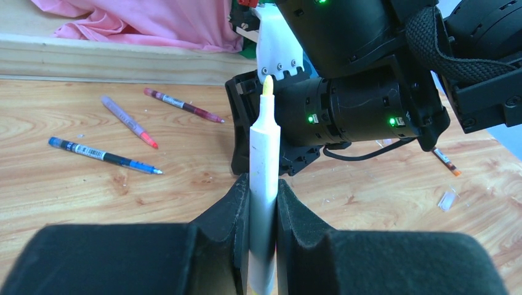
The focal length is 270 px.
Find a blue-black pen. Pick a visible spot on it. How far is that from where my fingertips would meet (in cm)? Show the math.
Where the fingertips would meet: at (264, 183), depth ≈ 14.9 cm
Blue-black pen: at (79, 149), depth ≈ 28.2 cm
Forward = object depth − fingertip depth = 28.2 − 14.9 = 13.3 cm
Right of the fingertips ≈ -20.0 cm
Down from the fingertips ≈ -2.0 cm
Distance = √(forward² + right² + down²) = √(13.3² + (-20.0)² + (-2.0)²) = 24.1 cm
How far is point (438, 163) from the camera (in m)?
0.479
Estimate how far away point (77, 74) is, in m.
0.344
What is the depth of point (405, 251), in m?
0.033
